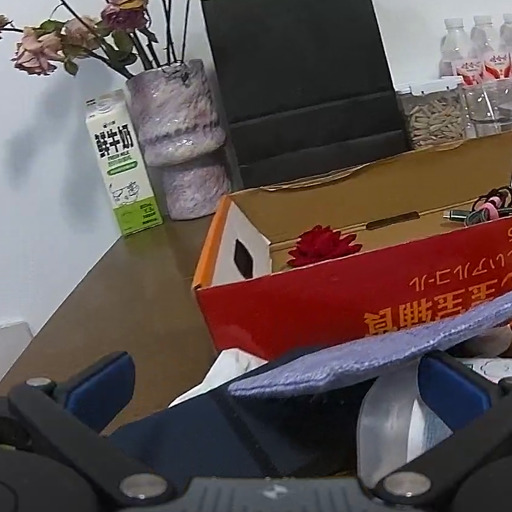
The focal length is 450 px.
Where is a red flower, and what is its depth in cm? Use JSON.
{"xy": [323, 245], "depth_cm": 38.3}
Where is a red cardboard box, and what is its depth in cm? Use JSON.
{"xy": [401, 289], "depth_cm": 24.7}
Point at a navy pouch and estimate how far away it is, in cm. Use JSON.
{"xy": [214, 437], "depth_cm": 18.9}
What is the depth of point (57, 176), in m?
0.804
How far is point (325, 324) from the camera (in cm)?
25.3
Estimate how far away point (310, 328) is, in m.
0.254
